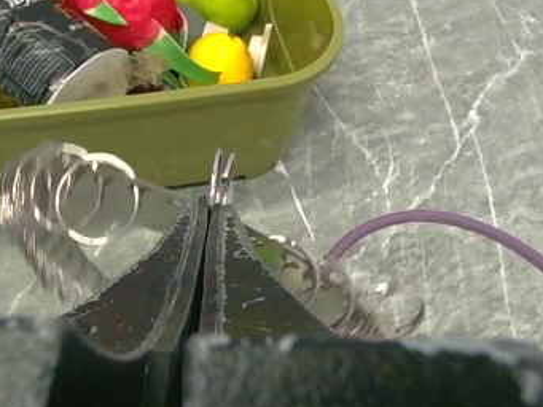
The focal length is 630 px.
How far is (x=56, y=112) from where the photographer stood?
16.44 inches

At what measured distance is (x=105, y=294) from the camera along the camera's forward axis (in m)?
0.089

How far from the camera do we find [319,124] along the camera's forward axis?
2.155ft

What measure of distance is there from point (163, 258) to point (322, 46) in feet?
1.399

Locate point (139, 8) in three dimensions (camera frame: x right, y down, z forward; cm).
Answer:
(-11.2, -16.5, 51.0)

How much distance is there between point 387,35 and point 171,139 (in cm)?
36.9

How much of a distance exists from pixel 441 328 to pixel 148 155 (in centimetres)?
29.1

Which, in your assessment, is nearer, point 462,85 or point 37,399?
point 37,399

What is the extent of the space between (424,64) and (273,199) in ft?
0.883

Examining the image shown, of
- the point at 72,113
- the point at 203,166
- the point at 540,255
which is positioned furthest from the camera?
the point at 540,255

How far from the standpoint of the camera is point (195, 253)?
109mm

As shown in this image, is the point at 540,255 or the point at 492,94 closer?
the point at 540,255

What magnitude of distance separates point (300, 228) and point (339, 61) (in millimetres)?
229

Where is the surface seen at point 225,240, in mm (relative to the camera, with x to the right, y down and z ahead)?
(-9, 7, 115)

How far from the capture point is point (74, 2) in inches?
20.33

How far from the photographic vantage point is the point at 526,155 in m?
0.675

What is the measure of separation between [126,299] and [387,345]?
59mm

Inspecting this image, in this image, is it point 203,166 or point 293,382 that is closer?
point 293,382

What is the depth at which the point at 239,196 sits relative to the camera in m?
0.598

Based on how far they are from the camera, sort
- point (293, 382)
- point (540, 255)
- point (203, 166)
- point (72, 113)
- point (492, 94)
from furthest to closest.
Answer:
point (492, 94)
point (540, 255)
point (203, 166)
point (72, 113)
point (293, 382)

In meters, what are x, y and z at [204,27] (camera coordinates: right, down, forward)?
(-0.067, -0.175, 0.606)

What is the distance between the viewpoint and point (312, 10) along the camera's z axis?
53.7 centimetres

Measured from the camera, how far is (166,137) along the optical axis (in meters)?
0.490
